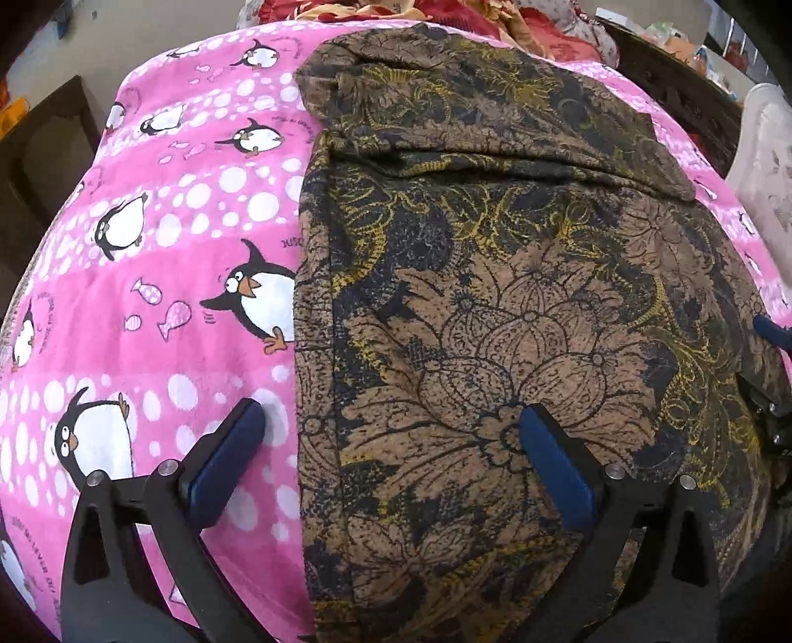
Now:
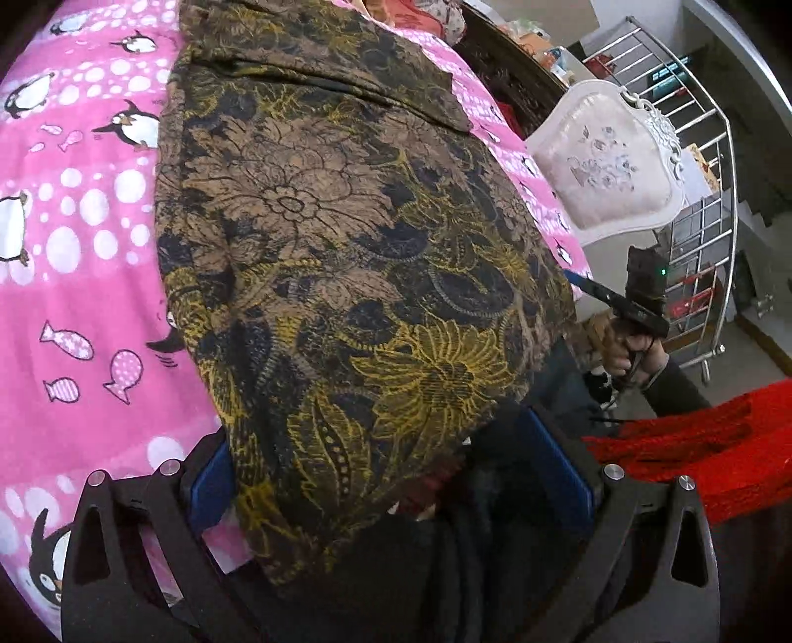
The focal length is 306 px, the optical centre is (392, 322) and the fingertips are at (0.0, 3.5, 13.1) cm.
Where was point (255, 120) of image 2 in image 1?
[454, 264]
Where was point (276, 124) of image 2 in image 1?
[490, 267]
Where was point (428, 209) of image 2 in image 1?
[692, 383]
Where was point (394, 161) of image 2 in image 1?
[653, 306]
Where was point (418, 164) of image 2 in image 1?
[678, 299]
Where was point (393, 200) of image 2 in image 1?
[657, 391]
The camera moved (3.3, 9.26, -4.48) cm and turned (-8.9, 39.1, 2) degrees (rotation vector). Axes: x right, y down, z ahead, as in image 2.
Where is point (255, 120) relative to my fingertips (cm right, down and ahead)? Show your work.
In image 1: (454, 264)
Lens distortion: too large to triangulate
Depth ≈ 15.3 cm
Right of the camera ≈ -9.0 cm
Down from the camera ≈ -13.2 cm
Offset = (right, down, depth) − fingertips = (-9.0, -13.2, 15.3) − (0.0, 3.5, 13.1) = (-9.0, -16.7, 2.2) cm
Would the fingertips close on that exact spot? no
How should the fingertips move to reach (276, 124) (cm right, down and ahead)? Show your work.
In image 1: (490, 267)
Lens distortion: too large to triangulate
Depth ≈ 16.5 cm
Right of the camera ≈ -7.8 cm
Down from the camera ≈ -13.4 cm
Offset = (right, down, depth) − fingertips = (-7.8, -13.4, 16.5) − (0.0, 3.5, 13.1) = (-7.8, -16.9, 3.4) cm
Would the fingertips close on that exact spot? no
